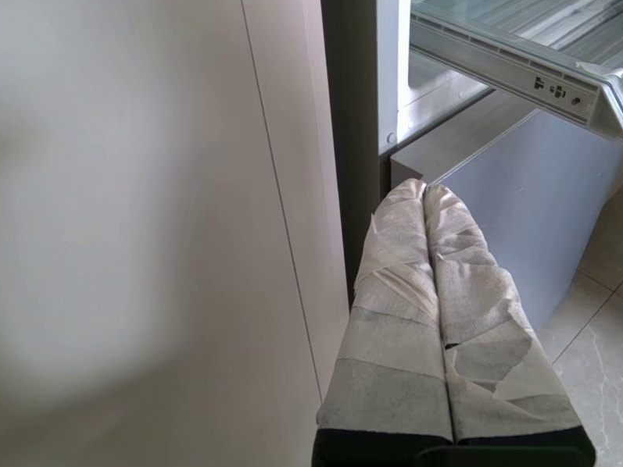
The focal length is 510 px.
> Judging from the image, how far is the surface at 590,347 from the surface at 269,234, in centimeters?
103.5
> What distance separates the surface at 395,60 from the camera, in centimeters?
44.9
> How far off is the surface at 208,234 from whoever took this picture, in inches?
17.2
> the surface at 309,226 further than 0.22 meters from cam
yes
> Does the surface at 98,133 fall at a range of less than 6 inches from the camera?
no
